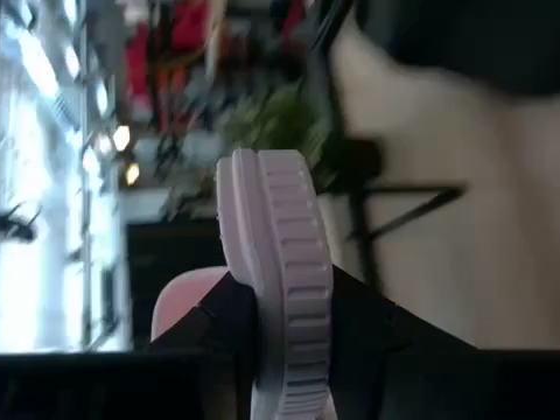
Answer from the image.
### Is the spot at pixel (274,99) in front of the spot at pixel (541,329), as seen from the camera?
Nope.

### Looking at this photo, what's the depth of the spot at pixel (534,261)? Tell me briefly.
Approximately 31.2 centimeters.

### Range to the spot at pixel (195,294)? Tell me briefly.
Roughly 19.0 centimeters from the viewpoint.

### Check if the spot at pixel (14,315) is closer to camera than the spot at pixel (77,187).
Yep.

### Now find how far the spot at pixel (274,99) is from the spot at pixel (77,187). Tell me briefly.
Close to 370.7 centimeters.

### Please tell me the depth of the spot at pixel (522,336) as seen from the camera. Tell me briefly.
Estimated at 32.6 centimeters.

